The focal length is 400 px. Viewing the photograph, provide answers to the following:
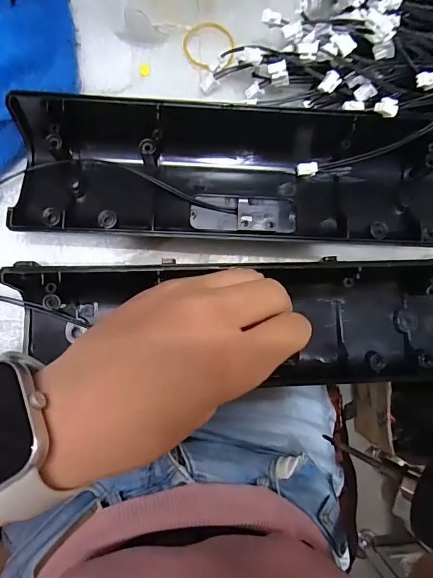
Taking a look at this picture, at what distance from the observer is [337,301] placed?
23.5 cm

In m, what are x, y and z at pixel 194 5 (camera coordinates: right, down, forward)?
(-0.014, -0.172, 0.240)

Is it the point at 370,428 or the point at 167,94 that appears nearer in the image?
the point at 167,94

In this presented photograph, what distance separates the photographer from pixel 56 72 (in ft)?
0.740

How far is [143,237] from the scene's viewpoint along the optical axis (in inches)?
8.97

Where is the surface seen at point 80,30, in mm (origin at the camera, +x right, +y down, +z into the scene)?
(-78, -149, 227)

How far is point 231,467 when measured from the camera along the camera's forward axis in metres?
0.363

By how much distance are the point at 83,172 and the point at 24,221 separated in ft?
0.141

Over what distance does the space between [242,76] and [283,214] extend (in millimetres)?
89

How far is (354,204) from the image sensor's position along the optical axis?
232 mm

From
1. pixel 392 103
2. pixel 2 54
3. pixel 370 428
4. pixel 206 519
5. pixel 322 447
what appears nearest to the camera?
pixel 392 103

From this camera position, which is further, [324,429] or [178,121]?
[324,429]

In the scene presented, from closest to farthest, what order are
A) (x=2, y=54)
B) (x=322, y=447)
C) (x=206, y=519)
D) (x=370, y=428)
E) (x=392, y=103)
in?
(x=392, y=103) < (x=2, y=54) < (x=206, y=519) < (x=322, y=447) < (x=370, y=428)

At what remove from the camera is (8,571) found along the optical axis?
0.343 meters

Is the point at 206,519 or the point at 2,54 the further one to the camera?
the point at 206,519

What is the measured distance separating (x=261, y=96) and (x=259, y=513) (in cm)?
31.2

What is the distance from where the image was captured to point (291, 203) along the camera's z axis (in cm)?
23.0

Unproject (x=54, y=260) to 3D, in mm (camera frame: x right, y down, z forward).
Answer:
(-91, -16, 224)

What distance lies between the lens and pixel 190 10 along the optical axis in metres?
0.240

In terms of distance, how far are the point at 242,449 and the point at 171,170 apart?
277mm

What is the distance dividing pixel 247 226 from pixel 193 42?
0.120 meters

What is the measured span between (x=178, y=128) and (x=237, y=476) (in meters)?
0.294

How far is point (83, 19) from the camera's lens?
0.227 m
